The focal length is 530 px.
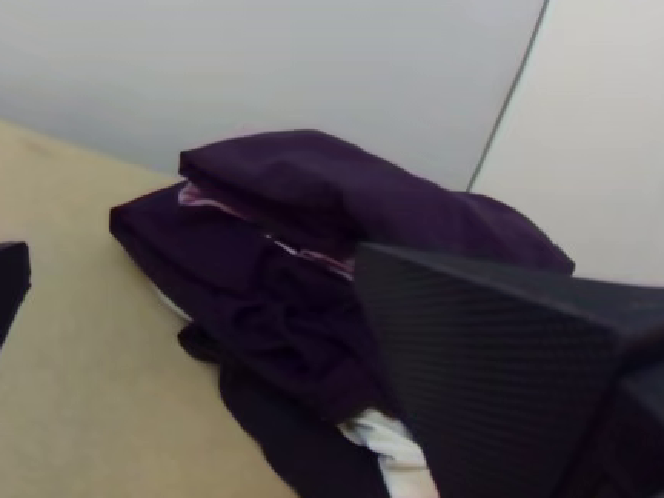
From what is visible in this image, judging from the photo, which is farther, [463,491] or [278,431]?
[278,431]

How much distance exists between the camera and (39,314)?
10.85 inches

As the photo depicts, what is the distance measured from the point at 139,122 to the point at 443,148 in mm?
437

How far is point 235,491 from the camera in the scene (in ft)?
0.807

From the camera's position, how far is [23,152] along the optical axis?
1.410 ft

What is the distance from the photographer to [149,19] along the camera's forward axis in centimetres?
51.9

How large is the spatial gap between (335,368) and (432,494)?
10.0 cm

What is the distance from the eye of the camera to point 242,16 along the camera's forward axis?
0.558 metres

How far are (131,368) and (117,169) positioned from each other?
0.288 meters

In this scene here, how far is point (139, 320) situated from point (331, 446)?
145mm

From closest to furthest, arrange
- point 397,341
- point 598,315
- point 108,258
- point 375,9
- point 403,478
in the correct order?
point 598,315 → point 397,341 → point 403,478 → point 108,258 → point 375,9

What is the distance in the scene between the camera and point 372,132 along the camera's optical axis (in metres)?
0.703

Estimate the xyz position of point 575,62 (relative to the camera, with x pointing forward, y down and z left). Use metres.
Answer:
(0.737, -0.260, -0.400)

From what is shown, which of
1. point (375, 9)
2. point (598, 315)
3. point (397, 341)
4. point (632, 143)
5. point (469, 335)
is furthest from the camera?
point (632, 143)

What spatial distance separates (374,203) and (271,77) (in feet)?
1.253

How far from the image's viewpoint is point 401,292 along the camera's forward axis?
95 mm

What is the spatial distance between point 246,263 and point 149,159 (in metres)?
0.340

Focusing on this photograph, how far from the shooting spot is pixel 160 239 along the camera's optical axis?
337mm

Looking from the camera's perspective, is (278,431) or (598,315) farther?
(278,431)

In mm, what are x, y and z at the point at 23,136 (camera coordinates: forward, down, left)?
(459, -106, 309)

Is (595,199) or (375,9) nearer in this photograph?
(375,9)

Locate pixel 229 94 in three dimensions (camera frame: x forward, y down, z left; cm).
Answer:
(60.0, -18.3, 12.0)

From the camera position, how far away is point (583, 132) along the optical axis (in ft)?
2.538
